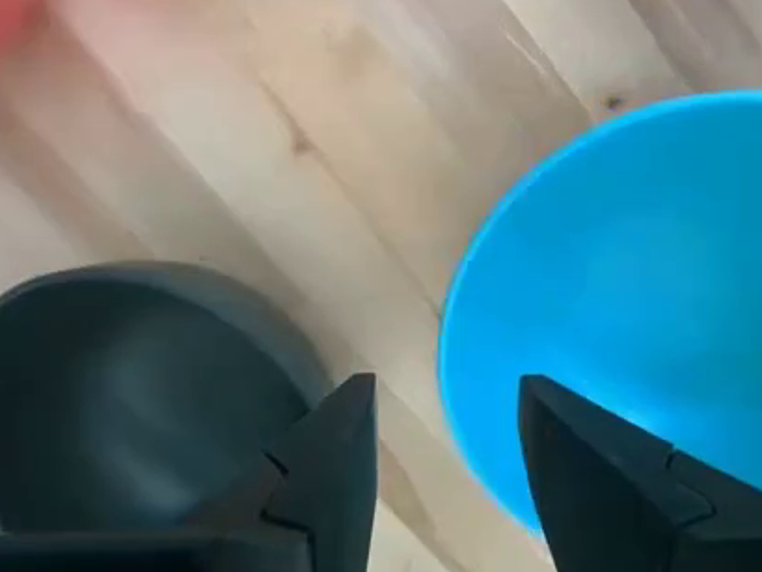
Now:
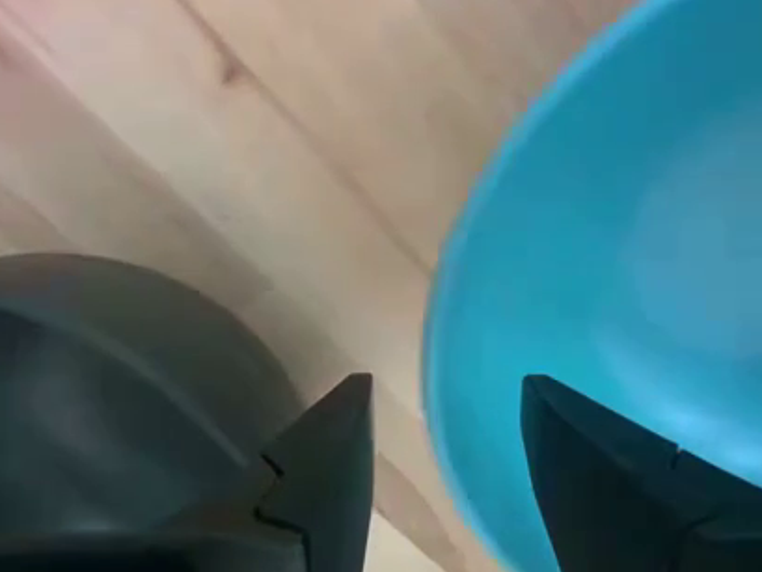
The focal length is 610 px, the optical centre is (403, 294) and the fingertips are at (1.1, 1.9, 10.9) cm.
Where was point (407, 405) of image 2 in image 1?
[404, 398]
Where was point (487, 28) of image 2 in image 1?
[478, 134]
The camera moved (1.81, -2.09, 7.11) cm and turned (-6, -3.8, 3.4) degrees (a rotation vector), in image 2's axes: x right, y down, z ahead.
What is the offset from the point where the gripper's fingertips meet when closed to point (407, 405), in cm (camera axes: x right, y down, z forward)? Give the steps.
Same point in image 1: (404, 398)
Lens distortion: small
Corrected for the turn = (404, 398) rotated by (6, 3.8, -3.4) degrees = (449, 332)
Disparity in y = 332 - 405 = -73 px
Pixels from centre = 332 - 294 = 38 px
Depth = (focal length * move down - pixels from centre * move ahead) / disparity = (610 * (-2.09) - 38 * 7.11) / (-73) = (-1274.9 - 270.18) / (-73) = -1545.08 / (-73) = 21.2 cm
Right of the camera = (x - centre x) * depth / focal length = (407 - 403) * 21.2 / 610 = 0.1 cm
Down from the camera = (y - centre y) * depth / focal length = (405 - 294) * 21.2 / 610 = 3.9 cm
Offset = (right, down, depth) - fingertips = (0.1, 3.9, 21.2) - (1.1, 1.9, 10.9) = (-1.0, 2.0, 10.3) cm
Between the fingers? no
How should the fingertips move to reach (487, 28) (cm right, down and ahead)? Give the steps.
Same point in image 1: (478, 134)
Lens distortion: small
Corrected for the turn = (478, 134) rotated by (6, 3.8, -3.4) degrees = (511, 56)
Disparity in y = 56 - 28 = 28 px
Pixels from centre = 56 - 294 = -238 px
Depth = (focal length * move down - pixels from centre * move ahead) / disparity = (610 * (-2.09) - (-238) * 7.11) / 28 = (-1274.9 - (-1692.18)) / 28 = 417.28 / 28 = 14.9 cm
Right of the camera = (x - centre x) * depth / focal length = (487 - 403) * 14.9 / 610 = 2.1 cm
Down from the camera = (y - centre y) * depth / focal length = (28 - 294) * 14.9 / 610 = -6.5 cm
Offset = (right, down, depth) - fingertips = (2.1, -6.5, 14.9) - (1.1, 1.9, 10.9) = (1.0, -8.4, 4.0) cm
Between the fingers? no
